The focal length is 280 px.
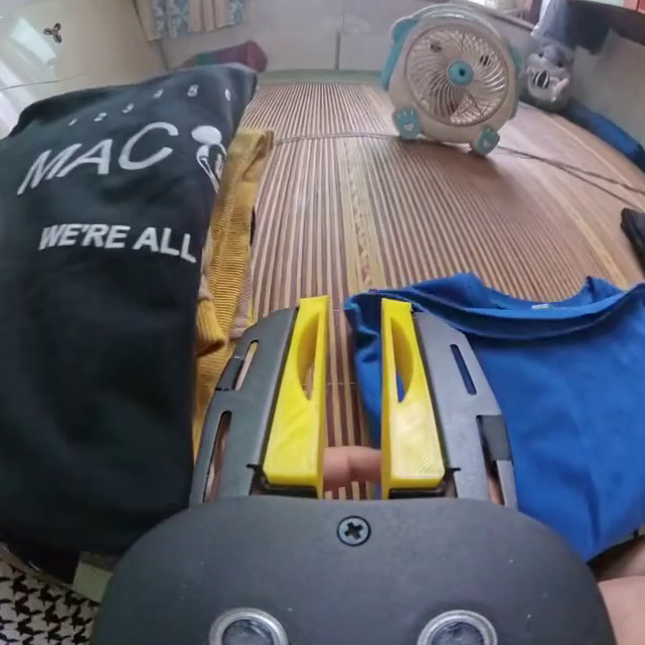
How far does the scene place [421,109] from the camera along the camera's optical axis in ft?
1.53

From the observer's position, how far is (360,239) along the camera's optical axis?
348 millimetres

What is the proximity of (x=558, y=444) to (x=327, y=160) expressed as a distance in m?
0.55

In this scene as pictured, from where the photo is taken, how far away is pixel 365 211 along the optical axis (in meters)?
0.38

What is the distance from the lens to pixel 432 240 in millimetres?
349

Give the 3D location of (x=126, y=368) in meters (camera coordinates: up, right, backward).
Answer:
(-0.018, -0.075, -0.094)

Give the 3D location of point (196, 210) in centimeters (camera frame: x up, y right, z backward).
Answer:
(5.7, -6.7, -13.4)

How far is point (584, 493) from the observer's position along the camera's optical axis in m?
0.17

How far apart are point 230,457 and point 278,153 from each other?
0.57 meters

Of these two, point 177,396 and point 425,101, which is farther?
point 425,101

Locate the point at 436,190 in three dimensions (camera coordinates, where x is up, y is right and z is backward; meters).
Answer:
(0.221, 0.185, -0.414)

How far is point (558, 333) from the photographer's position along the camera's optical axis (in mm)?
248

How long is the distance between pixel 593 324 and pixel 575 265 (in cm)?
12.9

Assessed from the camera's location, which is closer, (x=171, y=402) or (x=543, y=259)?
(x=171, y=402)

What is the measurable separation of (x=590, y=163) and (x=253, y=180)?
1.05 metres

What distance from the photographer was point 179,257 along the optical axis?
121 mm

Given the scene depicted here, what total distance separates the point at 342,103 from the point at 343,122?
0.676 feet

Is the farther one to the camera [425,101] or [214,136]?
[425,101]

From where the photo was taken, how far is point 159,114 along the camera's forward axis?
149 mm

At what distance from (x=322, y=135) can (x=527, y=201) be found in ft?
1.49

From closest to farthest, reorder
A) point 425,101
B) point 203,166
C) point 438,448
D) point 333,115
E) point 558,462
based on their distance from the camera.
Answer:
point 438,448 → point 203,166 → point 558,462 → point 425,101 → point 333,115

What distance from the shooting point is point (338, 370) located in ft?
0.85

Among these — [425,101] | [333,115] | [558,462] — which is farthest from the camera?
[333,115]
